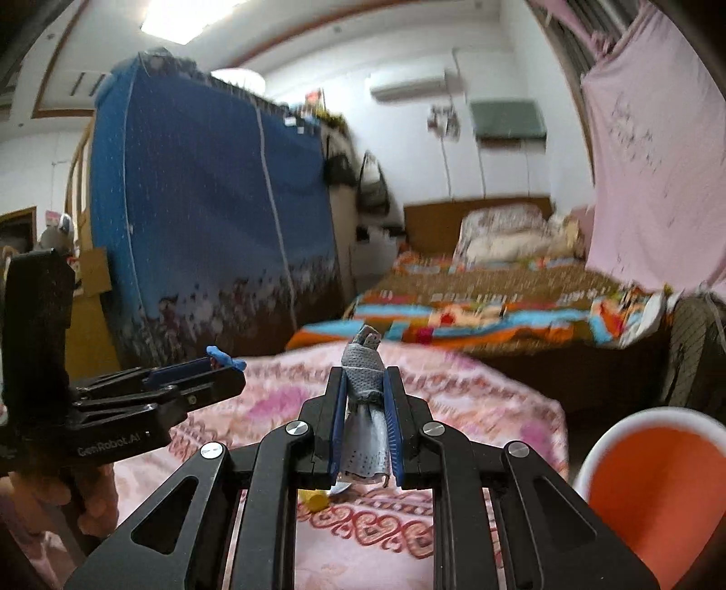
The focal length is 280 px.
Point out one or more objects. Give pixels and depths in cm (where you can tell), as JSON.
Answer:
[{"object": "crumpled grey-white tissue", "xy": [363, 390], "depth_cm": 11.0}, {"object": "blue wrapper", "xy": [225, 356]}]

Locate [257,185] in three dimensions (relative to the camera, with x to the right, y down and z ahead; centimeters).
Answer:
(-49.2, -56.4, 120.0)

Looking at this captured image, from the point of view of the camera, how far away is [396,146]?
239.7 centimetres

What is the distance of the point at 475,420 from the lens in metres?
0.215

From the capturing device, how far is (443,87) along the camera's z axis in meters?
2.026

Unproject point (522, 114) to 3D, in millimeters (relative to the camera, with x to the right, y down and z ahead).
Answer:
(1501, -1743, 1809)

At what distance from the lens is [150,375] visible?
0.151m

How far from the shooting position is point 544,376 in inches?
22.00

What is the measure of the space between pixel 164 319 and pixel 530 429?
3.195 ft

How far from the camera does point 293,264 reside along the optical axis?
145.7 centimetres

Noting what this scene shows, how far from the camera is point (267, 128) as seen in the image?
4.117 feet

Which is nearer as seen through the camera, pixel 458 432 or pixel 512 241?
pixel 458 432

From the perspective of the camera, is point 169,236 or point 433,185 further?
point 433,185

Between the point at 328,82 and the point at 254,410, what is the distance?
3343 millimetres

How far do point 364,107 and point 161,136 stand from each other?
2.330 meters

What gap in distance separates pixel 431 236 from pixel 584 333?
79.40 inches

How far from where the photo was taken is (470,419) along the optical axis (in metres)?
0.219

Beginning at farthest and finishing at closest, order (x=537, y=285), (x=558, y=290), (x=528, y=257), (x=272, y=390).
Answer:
(x=528, y=257) → (x=537, y=285) → (x=558, y=290) → (x=272, y=390)
